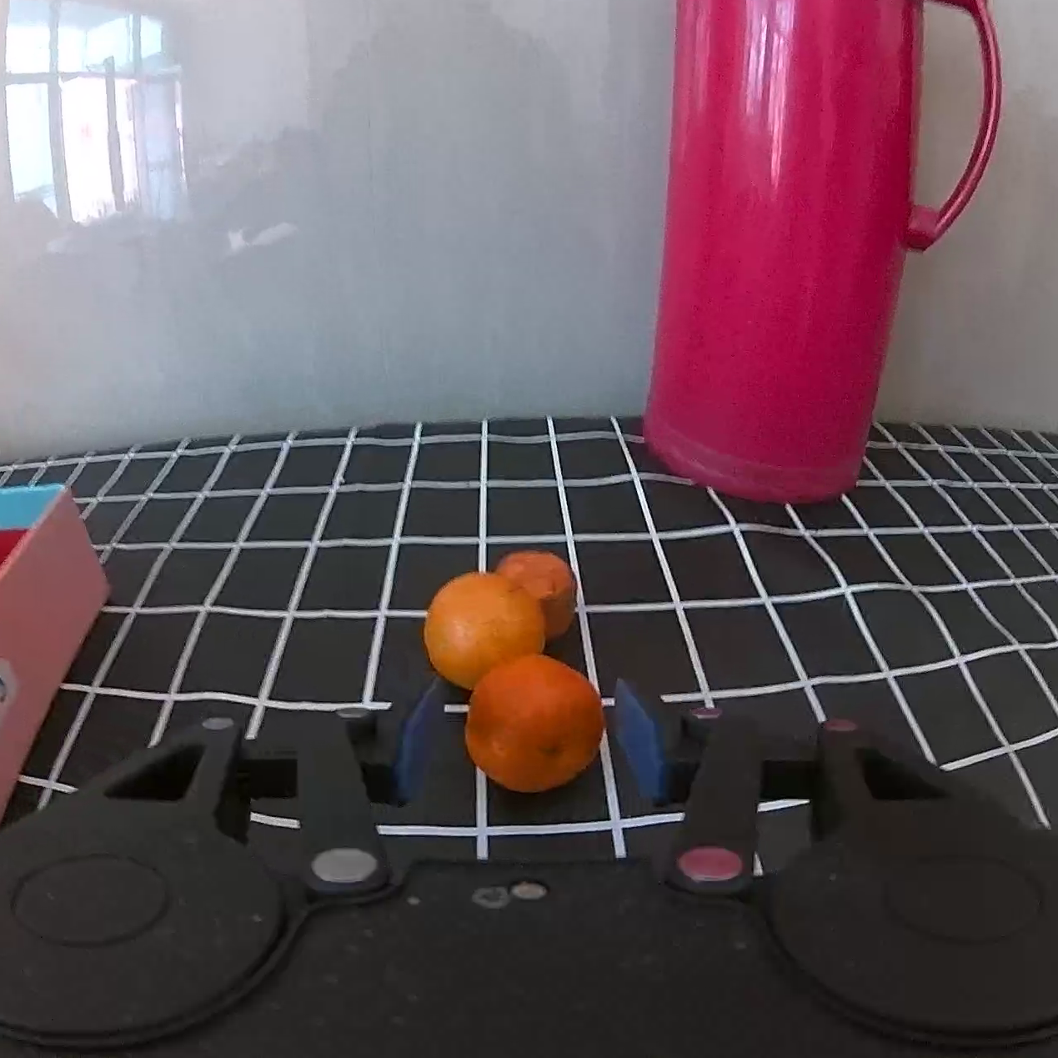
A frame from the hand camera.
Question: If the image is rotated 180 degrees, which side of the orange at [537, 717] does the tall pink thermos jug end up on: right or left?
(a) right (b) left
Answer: b

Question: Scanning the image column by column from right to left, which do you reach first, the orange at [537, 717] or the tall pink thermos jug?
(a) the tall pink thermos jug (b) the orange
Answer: a

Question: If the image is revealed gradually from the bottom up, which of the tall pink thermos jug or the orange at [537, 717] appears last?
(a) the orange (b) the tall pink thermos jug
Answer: b

